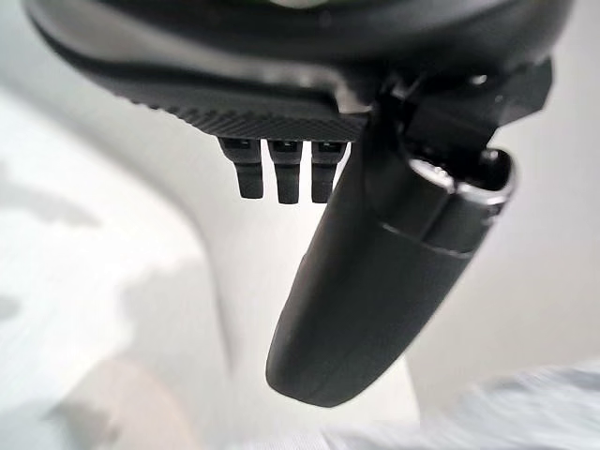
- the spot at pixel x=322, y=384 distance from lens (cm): 10
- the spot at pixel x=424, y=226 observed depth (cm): 6
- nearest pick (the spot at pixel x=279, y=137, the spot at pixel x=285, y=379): spot at pixel x=279, y=137
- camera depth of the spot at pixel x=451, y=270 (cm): 7
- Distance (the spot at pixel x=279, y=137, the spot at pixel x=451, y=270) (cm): 6
